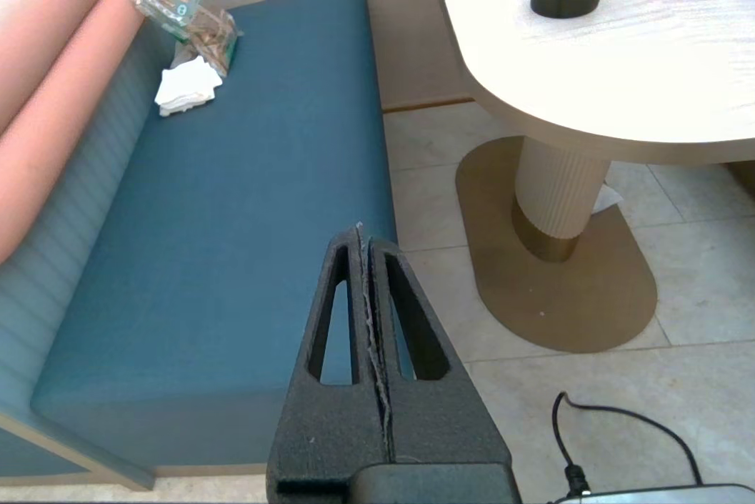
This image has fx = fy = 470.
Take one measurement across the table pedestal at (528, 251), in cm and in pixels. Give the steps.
Real span ~ 38.3 cm
Edge pixels: (474, 270), (623, 220)
Span in the image = sqrt((623 - 474)**2 + (270 - 220)**2) = 157 px
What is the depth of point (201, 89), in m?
1.053
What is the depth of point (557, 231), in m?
1.046
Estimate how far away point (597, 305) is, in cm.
98.7
